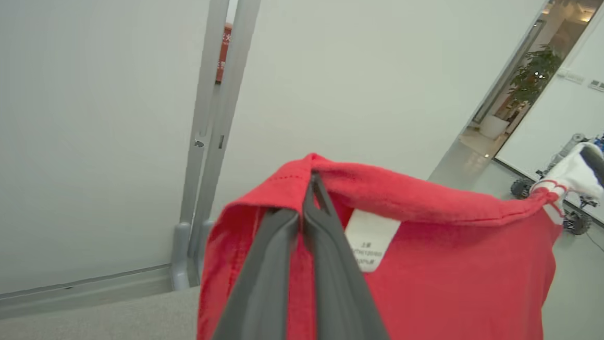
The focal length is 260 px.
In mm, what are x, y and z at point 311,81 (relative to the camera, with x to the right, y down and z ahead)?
(21, -203, 577)

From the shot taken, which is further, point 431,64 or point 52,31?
point 431,64

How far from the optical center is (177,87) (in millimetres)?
450

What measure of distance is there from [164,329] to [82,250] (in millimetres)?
367

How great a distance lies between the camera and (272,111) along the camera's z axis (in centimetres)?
57.2

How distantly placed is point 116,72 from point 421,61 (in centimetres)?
72.9

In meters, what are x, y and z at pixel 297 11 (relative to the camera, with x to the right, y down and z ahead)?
(-0.009, -0.304, 0.473)

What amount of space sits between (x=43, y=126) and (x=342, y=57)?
0.59 m

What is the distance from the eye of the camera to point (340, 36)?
0.55 m

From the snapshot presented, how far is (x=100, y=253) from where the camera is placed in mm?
565

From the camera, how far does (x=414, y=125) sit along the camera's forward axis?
2.837 feet

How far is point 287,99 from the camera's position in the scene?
574 millimetres

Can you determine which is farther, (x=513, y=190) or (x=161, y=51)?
(x=513, y=190)

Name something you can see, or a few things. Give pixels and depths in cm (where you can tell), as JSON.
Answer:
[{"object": "garment", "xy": [453, 275]}, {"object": "white label", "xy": [373, 239]}, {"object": "grey post", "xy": [222, 105], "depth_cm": 50.9}]

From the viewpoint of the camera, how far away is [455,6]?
65.2 cm

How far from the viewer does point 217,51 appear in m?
0.45

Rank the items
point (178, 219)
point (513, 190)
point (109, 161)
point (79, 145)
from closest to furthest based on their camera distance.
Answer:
point (79, 145) < point (109, 161) < point (178, 219) < point (513, 190)

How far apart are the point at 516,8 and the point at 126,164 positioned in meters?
1.18
